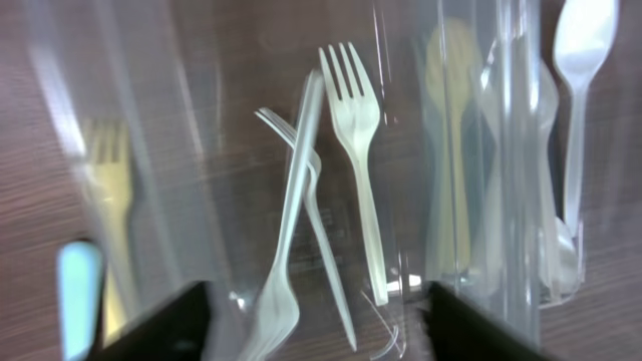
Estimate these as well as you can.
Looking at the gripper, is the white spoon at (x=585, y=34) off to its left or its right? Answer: right
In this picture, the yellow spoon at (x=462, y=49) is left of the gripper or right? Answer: right
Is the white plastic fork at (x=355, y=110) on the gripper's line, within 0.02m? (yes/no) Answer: no
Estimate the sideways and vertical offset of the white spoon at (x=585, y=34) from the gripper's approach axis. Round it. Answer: right: 15cm, up: 7cm
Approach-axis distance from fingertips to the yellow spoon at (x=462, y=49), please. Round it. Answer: 13cm
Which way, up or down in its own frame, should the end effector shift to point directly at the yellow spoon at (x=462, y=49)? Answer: up
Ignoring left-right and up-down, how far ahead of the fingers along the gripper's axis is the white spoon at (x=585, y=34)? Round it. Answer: 13cm
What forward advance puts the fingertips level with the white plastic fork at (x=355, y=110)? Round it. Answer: 12cm
